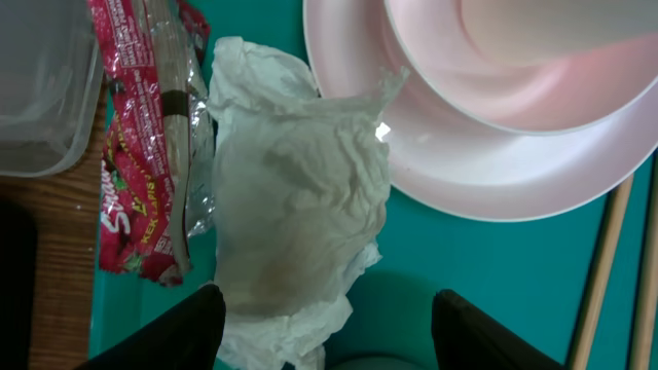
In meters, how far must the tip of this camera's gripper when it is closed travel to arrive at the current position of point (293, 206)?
0.042

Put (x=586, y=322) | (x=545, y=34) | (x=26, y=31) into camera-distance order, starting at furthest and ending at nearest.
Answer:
(x=586, y=322) > (x=26, y=31) > (x=545, y=34)

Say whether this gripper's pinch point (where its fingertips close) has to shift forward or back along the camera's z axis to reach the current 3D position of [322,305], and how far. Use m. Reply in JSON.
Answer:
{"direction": "forward", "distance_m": 0.031}

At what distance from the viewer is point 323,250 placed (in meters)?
0.124

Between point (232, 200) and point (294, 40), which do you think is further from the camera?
point (294, 40)

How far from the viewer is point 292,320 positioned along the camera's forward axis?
0.125 meters

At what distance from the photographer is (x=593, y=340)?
0.591ft

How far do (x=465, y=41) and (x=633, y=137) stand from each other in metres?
0.093

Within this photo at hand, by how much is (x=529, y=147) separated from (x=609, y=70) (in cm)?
4.4

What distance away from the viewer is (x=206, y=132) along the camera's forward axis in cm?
13.8

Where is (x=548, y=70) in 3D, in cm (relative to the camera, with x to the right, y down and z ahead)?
(10.8, -5.7, 16.4)

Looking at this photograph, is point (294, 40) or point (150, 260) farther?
point (294, 40)

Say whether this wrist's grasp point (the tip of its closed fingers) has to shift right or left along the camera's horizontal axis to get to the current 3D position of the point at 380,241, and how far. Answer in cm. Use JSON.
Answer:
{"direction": "right", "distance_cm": 2.7}

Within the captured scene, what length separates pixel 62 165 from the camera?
0.158 m

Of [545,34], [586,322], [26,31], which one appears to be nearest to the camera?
[545,34]

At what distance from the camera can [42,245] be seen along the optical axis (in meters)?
0.166

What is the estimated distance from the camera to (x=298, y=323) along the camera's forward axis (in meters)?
0.126

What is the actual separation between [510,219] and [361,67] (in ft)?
0.323

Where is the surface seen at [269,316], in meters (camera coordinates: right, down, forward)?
(-0.022, 0.048, 0.123)

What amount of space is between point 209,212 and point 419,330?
0.402 ft

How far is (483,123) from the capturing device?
120 mm

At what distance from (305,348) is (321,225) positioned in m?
0.049

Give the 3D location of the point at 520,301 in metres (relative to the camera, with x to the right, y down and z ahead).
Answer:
(0.102, 0.062, 0.177)

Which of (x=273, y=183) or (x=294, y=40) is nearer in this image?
(x=273, y=183)

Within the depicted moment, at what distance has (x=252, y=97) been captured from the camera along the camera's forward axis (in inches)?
5.12

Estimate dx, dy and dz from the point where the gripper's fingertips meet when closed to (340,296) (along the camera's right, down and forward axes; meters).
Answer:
(0.005, 0.009, 0.034)

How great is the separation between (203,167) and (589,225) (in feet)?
0.654
